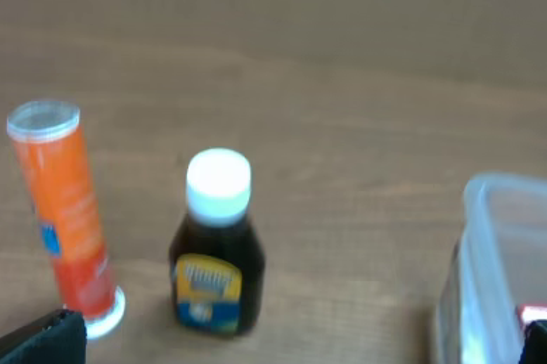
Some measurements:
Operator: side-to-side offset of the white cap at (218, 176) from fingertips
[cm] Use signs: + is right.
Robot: -3.8
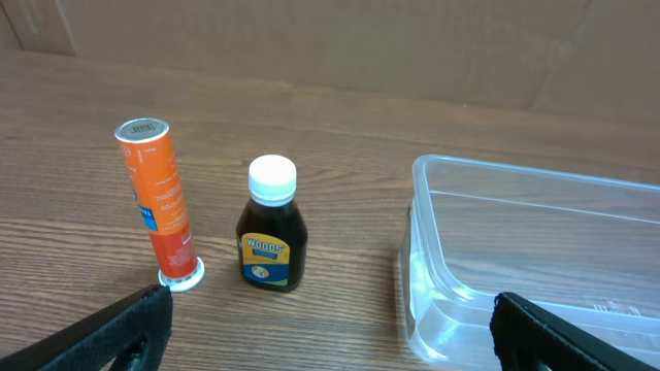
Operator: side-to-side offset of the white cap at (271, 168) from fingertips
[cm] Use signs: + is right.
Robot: -3.6
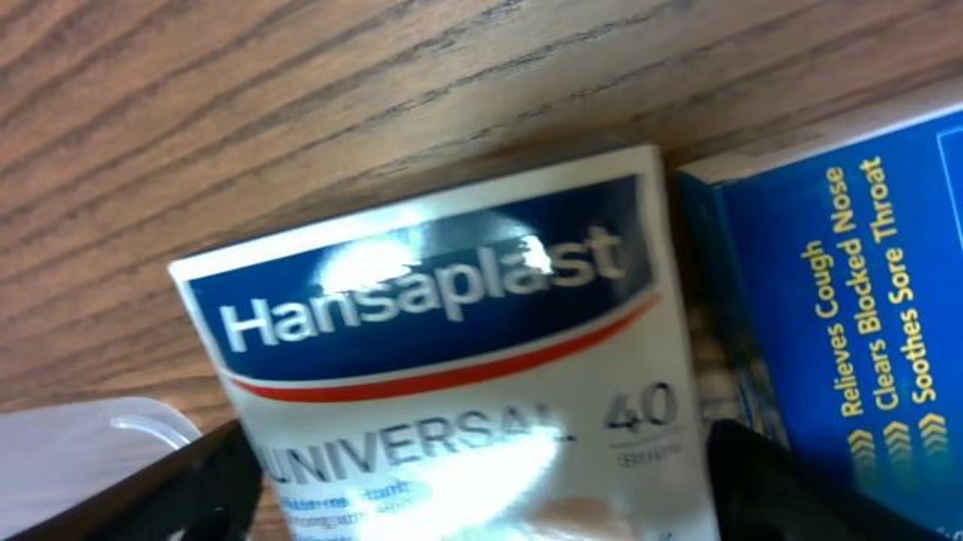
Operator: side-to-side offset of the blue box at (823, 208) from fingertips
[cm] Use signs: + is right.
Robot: +5.0
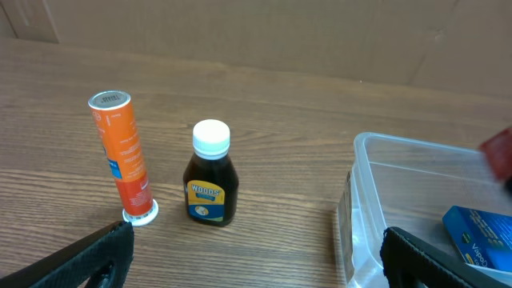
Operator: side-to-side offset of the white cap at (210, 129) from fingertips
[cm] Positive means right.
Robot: -3.6
